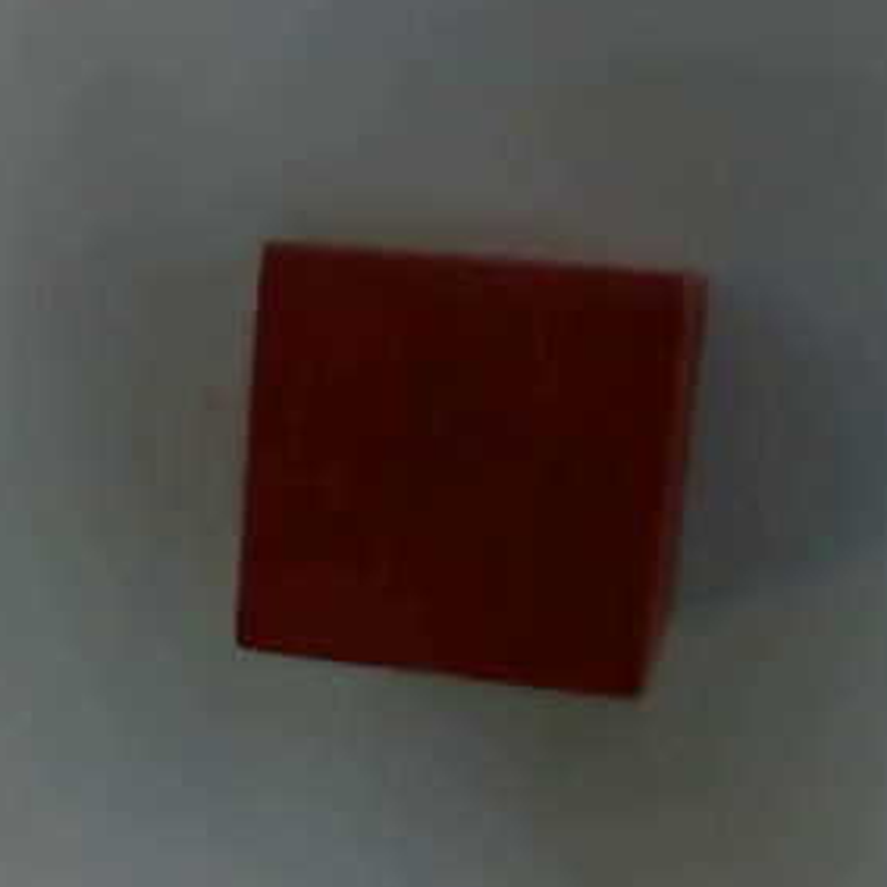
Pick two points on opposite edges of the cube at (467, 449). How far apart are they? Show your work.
Physical size ~ 4.9 cm
Opposite edges: (446, 675), (485, 257)
Size in the image = sqrt((485 - 446)**2 + (675 - 257)**2) = 420 px
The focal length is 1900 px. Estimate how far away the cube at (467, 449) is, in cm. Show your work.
Depth = focal length * physical size / size in the image = 1900 * 4.9 / 420 = 22.2 cm
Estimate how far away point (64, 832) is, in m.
0.291
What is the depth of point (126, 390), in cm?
28.0
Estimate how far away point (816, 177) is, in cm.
25.1
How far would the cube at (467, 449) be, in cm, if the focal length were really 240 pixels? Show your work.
Depth = focal length * physical size / size in the image = 240 * 4.9 / 420 = 2.8 cm
